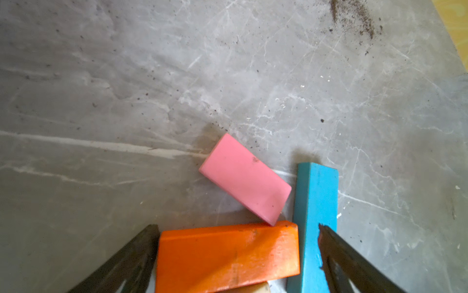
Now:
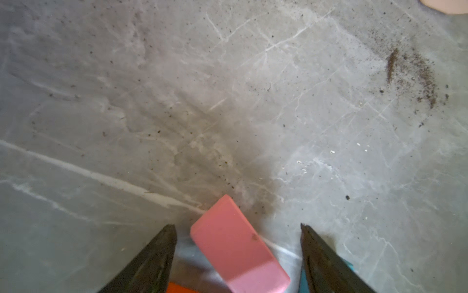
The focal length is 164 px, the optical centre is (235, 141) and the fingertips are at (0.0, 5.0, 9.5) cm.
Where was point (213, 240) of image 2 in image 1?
[221, 167]
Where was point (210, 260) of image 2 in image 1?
[223, 185]
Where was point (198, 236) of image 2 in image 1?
[208, 169]
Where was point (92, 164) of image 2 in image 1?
[90, 135]
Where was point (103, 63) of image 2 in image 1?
[73, 39]
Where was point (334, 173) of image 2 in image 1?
[308, 103]
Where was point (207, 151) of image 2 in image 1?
[196, 104]
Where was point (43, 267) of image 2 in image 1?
[69, 234]
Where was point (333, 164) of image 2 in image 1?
[305, 96]
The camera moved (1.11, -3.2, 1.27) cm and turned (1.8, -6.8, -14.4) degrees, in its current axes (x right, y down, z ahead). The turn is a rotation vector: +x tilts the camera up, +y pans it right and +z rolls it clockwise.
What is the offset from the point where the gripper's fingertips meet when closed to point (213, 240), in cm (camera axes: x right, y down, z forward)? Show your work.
Same point in image 1: (221, 167)
Lens distortion: small
Without the rotation = (221, 167) rotated by (-1.8, 6.8, 14.4) degrees = (234, 170)
Shift in y = 170 - 240 = -70 px
Pixels from centre = 170 - 141 = 29 px
Depth = (focal length × move down - pixels from centre × move ahead) / shift = (164 × (-3.2) - 29 × 1.27) / (-70) = (-524.8 - 36.83) / (-70) = -561.63 / (-70) = 8.0 cm
Right of the camera ≈ -1.1 cm
Down from the camera ≈ 4.5 cm
Offset = (right, down, depth) - fingertips = (-1.1, 4.5, 8.0) - (0.0, 5.0, 9.5) = (-1.1, -0.5, -1.5) cm
Is that point where the fingertips would close? maybe
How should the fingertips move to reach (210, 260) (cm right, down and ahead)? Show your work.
Same point in image 1: (223, 185)
Lens distortion: small
Without the rotation = (223, 185) rotated by (-1.8, 6.8, 14.4) degrees = (231, 188)
Shift in y = 188 - 260 = -72 px
Pixels from centre = 188 - 141 = 47 px
Depth = (focal length × move down - pixels from centre × move ahead) / shift = (164 × (-3.2) - 47 × 1.27) / (-72) = (-524.8 - 59.69) / (-72) = -584.49 / (-72) = 8.1 cm
Right of the camera ≈ -1.2 cm
Down from the camera ≈ 5.5 cm
Offset = (right, down, depth) - fingertips = (-1.2, 5.5, 8.1) - (0.0, 5.0, 9.5) = (-1.2, 0.5, -1.4) cm
Is that point where the fingertips would close? yes
